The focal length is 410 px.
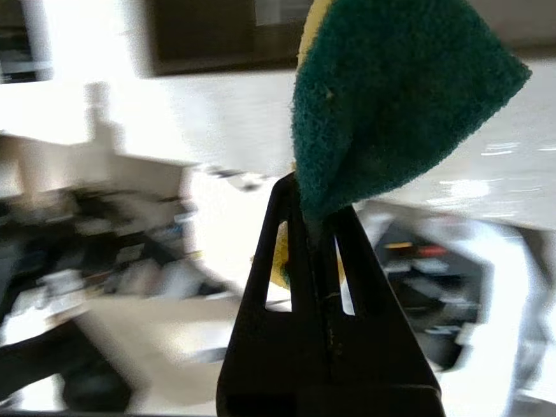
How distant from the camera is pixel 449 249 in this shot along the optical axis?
3.045 feet

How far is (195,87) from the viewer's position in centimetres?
43.7

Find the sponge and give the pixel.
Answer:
[388,97]

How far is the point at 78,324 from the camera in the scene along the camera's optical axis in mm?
312

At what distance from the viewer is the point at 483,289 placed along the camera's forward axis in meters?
0.924

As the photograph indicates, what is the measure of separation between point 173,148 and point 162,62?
0.388ft

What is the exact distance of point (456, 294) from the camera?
3.282 ft

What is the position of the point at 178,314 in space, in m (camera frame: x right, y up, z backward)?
(-0.097, -0.102, -0.393)

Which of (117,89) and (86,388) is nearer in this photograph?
(86,388)

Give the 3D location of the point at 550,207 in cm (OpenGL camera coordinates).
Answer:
(16.5, 0.1, -25.0)

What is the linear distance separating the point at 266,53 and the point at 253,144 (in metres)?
0.284

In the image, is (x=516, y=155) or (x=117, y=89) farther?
(x=117, y=89)

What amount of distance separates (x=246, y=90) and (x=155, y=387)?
26.8 centimetres

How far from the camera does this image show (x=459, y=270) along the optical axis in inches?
36.59

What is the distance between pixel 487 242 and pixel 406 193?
66.1 centimetres

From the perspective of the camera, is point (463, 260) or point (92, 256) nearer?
point (92, 256)

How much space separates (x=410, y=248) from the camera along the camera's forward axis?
1.001 m

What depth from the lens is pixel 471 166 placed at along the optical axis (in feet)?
0.898
